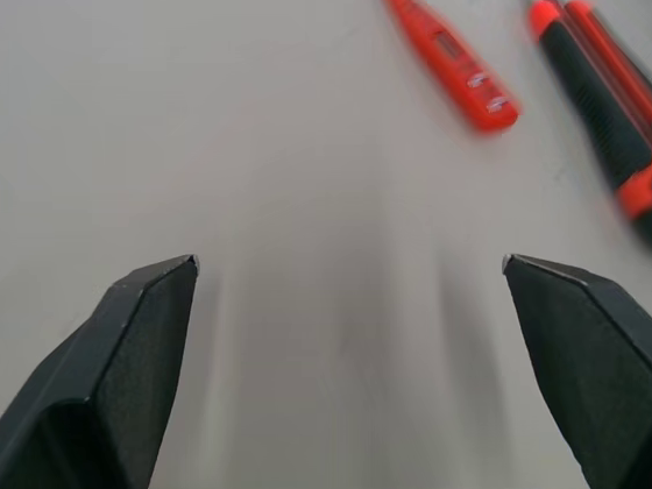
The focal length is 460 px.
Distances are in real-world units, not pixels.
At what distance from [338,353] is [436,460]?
37mm

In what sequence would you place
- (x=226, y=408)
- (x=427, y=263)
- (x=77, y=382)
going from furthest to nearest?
(x=427, y=263) → (x=226, y=408) → (x=77, y=382)

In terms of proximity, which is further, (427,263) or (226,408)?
(427,263)

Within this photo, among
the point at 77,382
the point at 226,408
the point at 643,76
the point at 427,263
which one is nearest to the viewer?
the point at 77,382

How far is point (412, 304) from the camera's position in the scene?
0.141 meters

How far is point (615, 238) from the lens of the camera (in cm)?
16.9

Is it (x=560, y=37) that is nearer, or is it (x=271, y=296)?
(x=271, y=296)

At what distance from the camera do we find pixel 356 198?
6.13 inches

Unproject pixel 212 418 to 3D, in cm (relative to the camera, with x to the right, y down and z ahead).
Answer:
(-2.9, 4.5, 11.7)

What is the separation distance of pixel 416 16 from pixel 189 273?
15.2cm

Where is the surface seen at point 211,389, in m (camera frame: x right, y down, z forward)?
(-0.030, 0.038, 0.121)

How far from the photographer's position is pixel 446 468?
119 mm

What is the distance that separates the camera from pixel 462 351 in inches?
5.36

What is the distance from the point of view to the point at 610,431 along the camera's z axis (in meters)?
0.068

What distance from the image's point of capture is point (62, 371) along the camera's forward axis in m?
0.060

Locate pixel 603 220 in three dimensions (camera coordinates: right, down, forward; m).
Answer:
(0.103, -0.009, 0.173)

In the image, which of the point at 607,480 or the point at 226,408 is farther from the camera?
the point at 226,408

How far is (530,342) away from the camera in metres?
0.094

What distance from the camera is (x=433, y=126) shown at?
0.582 ft

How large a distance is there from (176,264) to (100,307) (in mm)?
22

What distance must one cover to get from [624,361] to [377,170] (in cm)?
10.9

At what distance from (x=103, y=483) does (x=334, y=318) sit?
80 millimetres

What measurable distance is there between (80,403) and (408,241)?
4.43 inches
